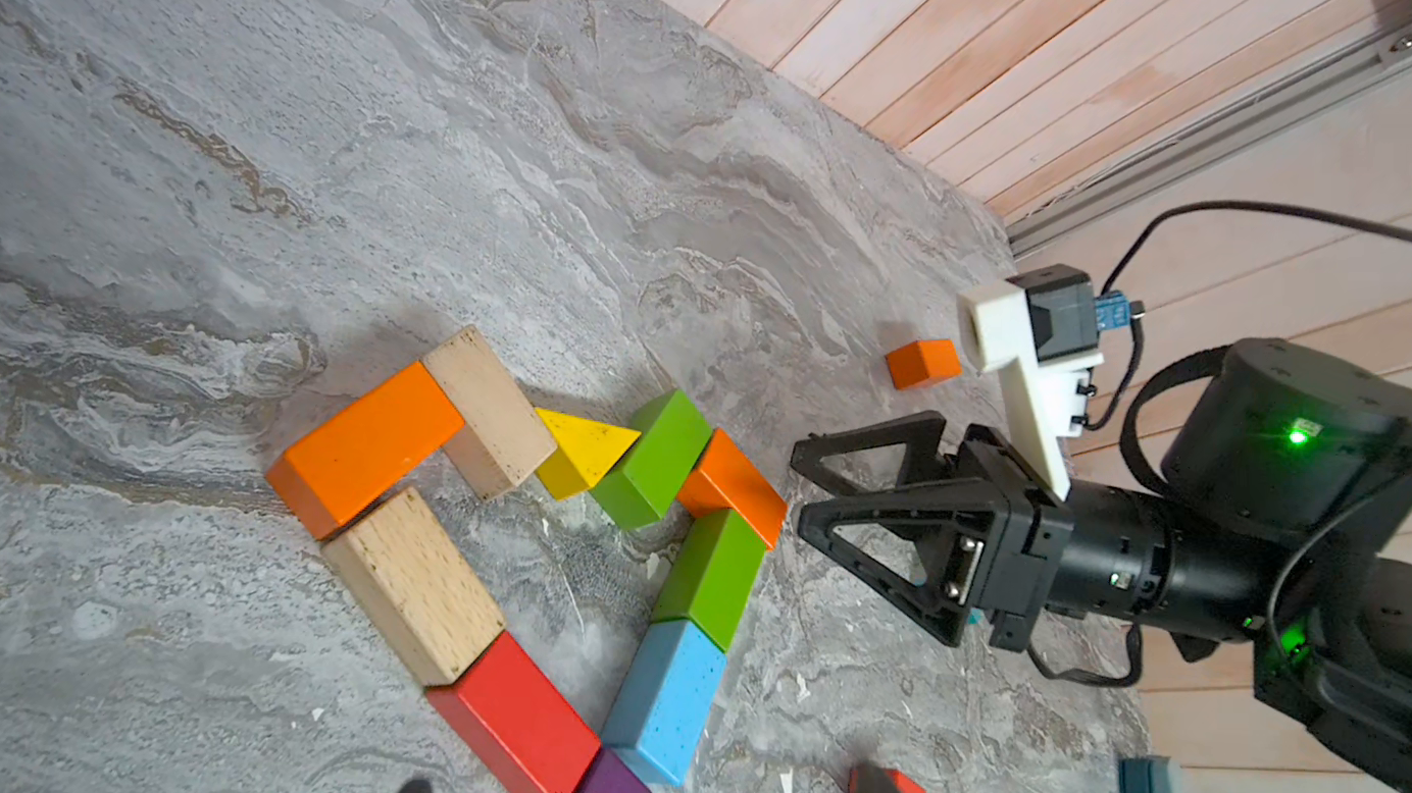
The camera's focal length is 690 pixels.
**Question:** Give me the depth of the red block at pixel (x=502, y=707).
**Answer:** Roughly 9.5 in

**Question:** Give me the width of the blue block at pixel (x=658, y=716), please.
**Answer:** Roughly 1.5 in

**Question:** how long the red block at pixel (x=502, y=707) in real life
**Answer:** Roughly 2.2 in

**Question:** What's the range from the camera to the blue block at pixel (x=658, y=716)?
**Answer:** Roughly 11.0 in

